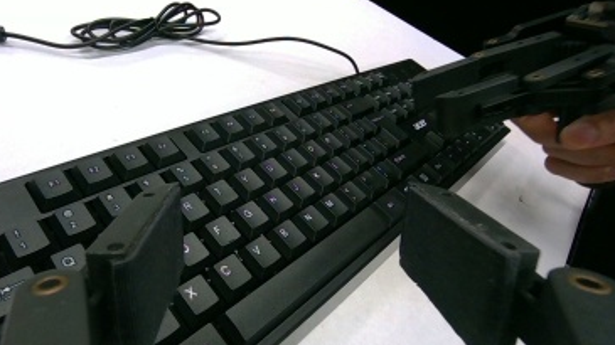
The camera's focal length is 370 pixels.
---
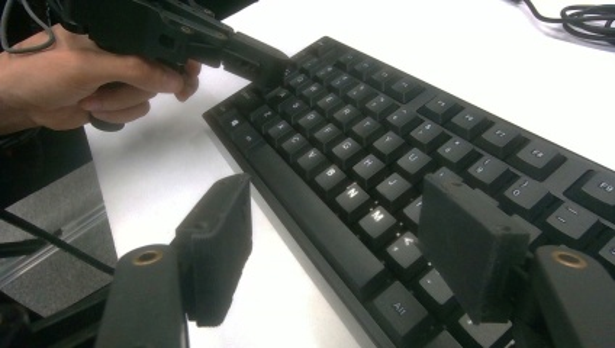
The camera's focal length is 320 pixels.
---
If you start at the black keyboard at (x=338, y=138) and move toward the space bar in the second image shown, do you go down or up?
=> Down
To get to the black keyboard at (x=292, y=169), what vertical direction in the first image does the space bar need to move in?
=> Up
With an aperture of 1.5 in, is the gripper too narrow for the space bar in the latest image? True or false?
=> False
